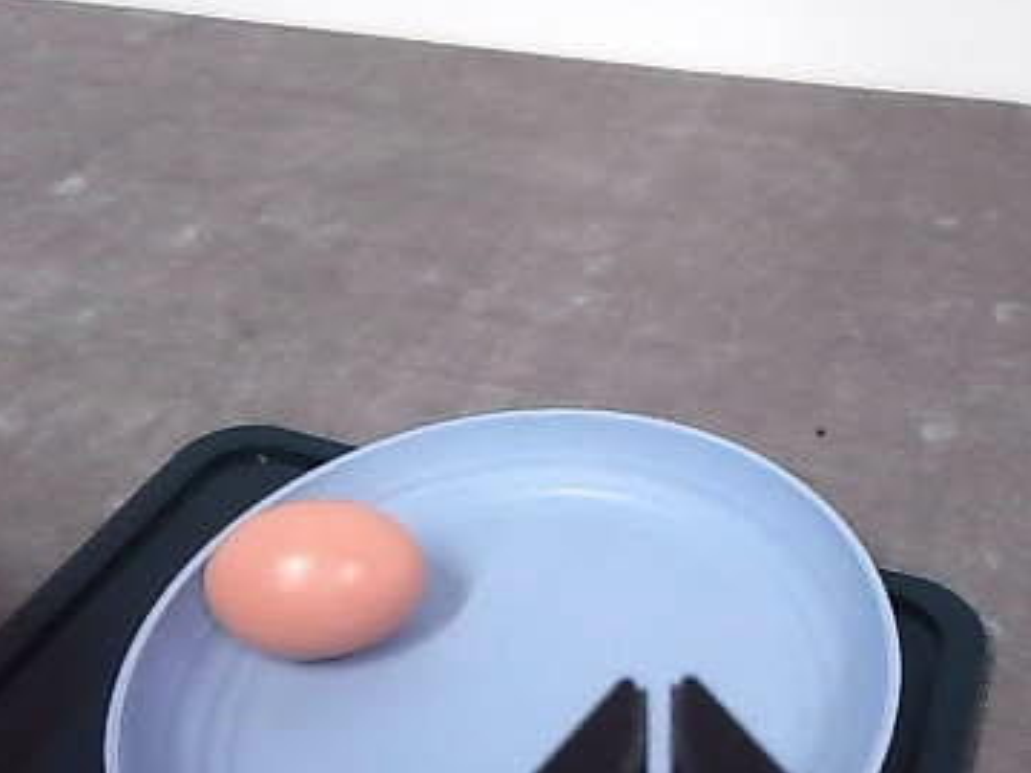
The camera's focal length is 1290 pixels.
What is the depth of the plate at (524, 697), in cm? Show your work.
Actual size ≈ 19.5 cm
Edges: (109, 708), (896, 689)
Size in pixels = √((896 - 109)² + (708 - 689)²) = 787 px
Depth = focal length × actual size / size in pixels = 1290 × 19.5 / 787 = 32.0 cm
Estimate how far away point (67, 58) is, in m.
0.730
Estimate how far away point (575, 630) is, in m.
0.372
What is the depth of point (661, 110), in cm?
67.0
